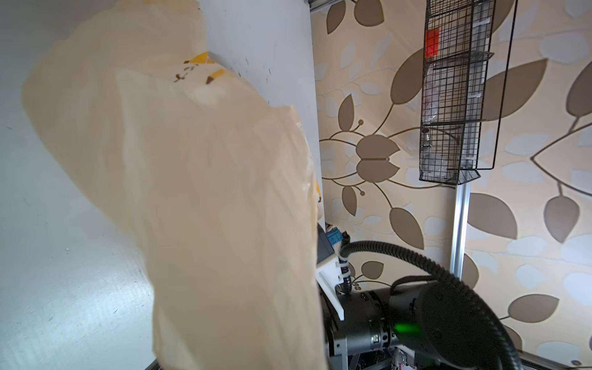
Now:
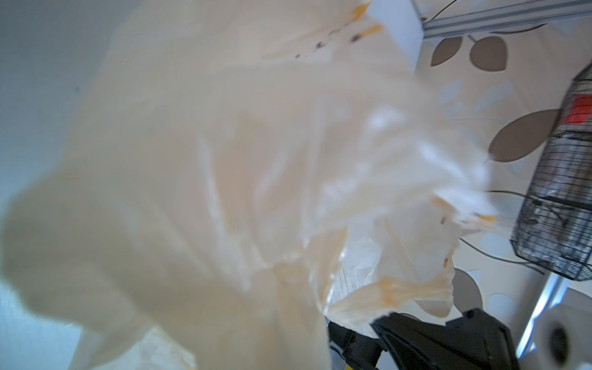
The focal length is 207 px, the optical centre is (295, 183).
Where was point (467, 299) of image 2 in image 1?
[409, 230]
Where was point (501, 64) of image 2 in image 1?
[380, 17]
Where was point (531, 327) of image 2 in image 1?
[456, 235]
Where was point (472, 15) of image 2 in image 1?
out of view
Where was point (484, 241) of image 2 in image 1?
[408, 177]
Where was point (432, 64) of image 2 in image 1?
[328, 31]
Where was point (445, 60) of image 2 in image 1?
[337, 25]
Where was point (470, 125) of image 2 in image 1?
[372, 79]
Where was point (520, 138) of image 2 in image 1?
[410, 79]
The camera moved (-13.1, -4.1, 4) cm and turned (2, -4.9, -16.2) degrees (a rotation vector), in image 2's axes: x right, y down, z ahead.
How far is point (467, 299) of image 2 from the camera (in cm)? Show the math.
Same point in image 1: (409, 230)
Lens distortion: small, but non-square pixels can throw off triangulation
Estimated depth ≈ 60.7 cm
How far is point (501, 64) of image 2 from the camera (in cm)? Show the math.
Same point in image 1: (380, 17)
Lens distortion: small, but non-square pixels can throw off triangulation
Estimated depth ≈ 52.6 cm
